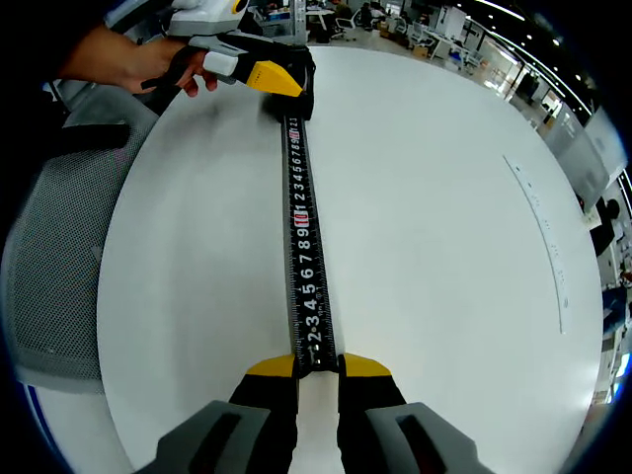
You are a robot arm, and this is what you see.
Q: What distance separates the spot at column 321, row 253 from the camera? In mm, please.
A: It's 135 mm away.
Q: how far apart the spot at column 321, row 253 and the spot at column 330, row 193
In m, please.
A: I'd say 0.061 m.
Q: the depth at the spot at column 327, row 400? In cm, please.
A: It's 11.7 cm away.
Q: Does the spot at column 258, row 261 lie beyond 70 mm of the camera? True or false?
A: True.
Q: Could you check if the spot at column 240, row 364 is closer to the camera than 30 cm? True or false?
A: True.
